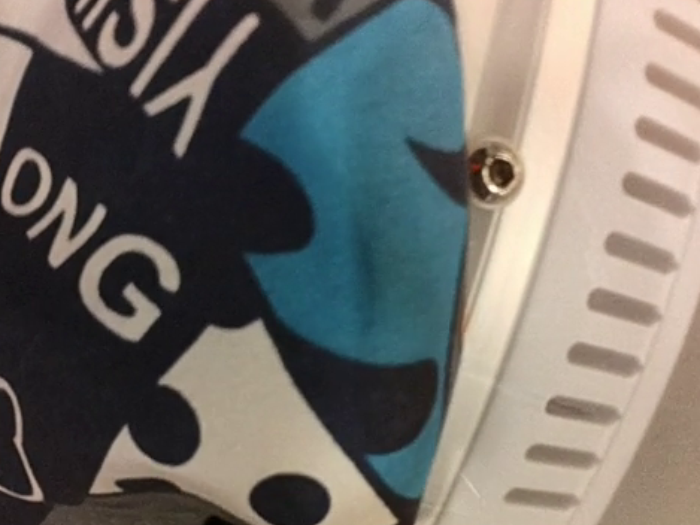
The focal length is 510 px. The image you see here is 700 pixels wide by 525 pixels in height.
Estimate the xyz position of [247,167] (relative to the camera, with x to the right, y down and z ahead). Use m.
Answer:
(-0.015, -0.014, 0.071)

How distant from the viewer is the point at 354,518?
2.90 inches

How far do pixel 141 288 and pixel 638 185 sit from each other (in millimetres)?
89

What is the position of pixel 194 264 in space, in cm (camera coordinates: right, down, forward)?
(-2.3, 0.0, 7.3)

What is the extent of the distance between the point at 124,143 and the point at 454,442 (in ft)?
0.262

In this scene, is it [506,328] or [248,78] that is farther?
[506,328]

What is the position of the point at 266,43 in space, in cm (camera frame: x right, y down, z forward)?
(-1.2, -3.2, 6.9)

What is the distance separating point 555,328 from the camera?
90mm

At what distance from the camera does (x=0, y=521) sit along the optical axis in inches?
3.16

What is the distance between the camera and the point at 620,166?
0.084 m

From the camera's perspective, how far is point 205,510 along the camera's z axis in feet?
0.263

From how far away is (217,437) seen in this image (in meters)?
0.075

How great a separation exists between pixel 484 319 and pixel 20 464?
9.2 centimetres

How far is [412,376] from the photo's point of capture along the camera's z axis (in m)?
0.074

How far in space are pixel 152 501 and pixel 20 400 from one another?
3.1 cm

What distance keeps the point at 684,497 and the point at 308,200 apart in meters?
0.115

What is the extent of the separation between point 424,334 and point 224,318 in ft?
0.097

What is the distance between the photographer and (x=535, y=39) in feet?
0.262

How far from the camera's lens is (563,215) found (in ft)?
0.281

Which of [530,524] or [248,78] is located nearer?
[248,78]

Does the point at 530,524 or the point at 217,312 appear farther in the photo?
the point at 530,524
